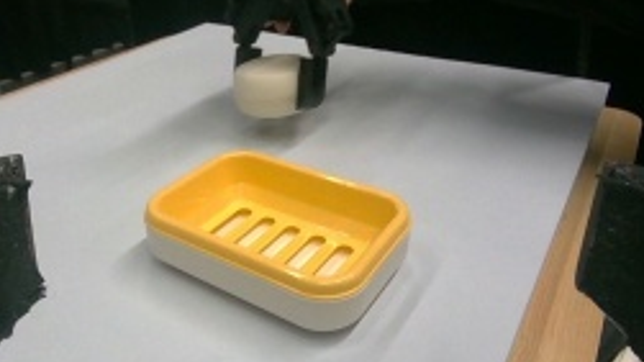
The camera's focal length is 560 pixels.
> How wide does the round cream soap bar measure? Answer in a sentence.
The span of the round cream soap bar from edge to edge is 4.8 centimetres.
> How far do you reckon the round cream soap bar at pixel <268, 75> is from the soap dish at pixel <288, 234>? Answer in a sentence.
distance from the round cream soap bar at pixel <268, 75> to the soap dish at pixel <288, 234> is roughly 14.1 centimetres
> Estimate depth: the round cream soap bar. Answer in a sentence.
The round cream soap bar lies at roughly 42.2 centimetres from the camera.
